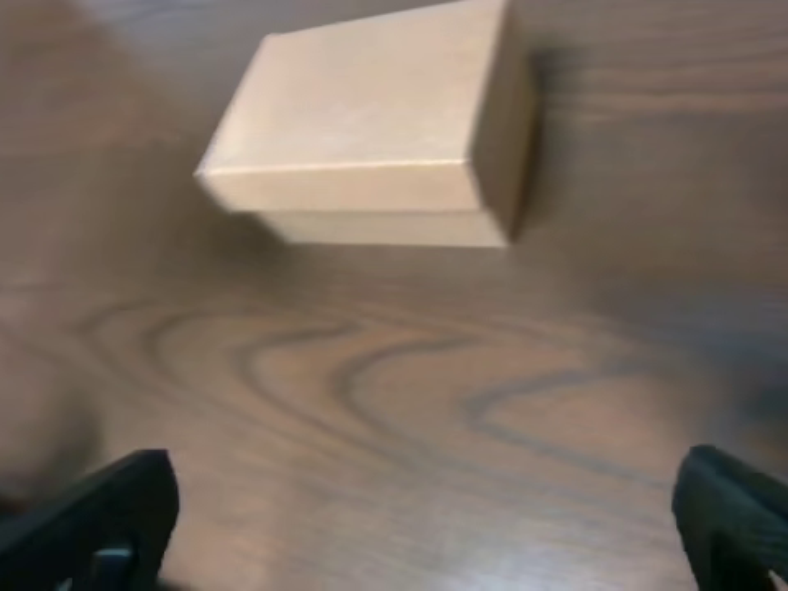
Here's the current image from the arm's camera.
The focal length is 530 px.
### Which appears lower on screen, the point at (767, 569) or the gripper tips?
In the image, the point at (767, 569) appears lower than the gripper tips.

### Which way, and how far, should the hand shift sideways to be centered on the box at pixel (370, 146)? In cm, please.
Around 3.2 centimeters left.

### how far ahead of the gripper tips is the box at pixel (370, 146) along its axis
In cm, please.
24.6 centimeters along the approach axis.

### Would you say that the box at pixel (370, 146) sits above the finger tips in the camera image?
Yes.

